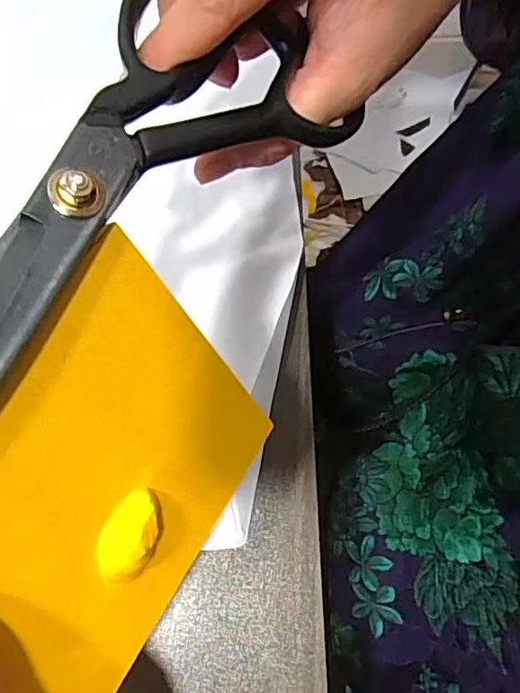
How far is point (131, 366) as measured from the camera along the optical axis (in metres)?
0.178

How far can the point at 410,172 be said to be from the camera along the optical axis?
39.4cm

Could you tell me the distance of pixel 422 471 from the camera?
1.164 ft

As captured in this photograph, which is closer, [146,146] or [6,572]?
[6,572]

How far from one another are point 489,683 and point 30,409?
26.1 centimetres

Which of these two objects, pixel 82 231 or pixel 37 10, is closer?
pixel 82 231

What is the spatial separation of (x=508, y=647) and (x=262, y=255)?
0.746ft

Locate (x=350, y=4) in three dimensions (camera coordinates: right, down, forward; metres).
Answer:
(0.026, -0.105, 0.203)

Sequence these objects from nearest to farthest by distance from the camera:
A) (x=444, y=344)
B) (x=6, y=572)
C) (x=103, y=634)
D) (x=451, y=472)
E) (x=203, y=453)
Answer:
(x=6, y=572) → (x=103, y=634) → (x=203, y=453) → (x=451, y=472) → (x=444, y=344)

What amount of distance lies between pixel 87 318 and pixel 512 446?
0.200m

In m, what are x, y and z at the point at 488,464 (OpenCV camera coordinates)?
(0.106, 0.059, 0.286)

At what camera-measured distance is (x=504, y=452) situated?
0.903 ft

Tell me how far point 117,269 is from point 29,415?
2.05 inches

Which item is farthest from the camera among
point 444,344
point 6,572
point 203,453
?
point 444,344

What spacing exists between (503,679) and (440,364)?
170mm

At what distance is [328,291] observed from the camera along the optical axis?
39.2cm

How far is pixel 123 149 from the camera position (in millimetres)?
176

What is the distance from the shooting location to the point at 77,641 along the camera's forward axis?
0.519ft

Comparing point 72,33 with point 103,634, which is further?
point 72,33

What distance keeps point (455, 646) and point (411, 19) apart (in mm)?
288

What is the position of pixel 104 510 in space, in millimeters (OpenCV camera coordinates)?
(-49, 52, 168)

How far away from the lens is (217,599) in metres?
0.271

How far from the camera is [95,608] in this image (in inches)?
6.43
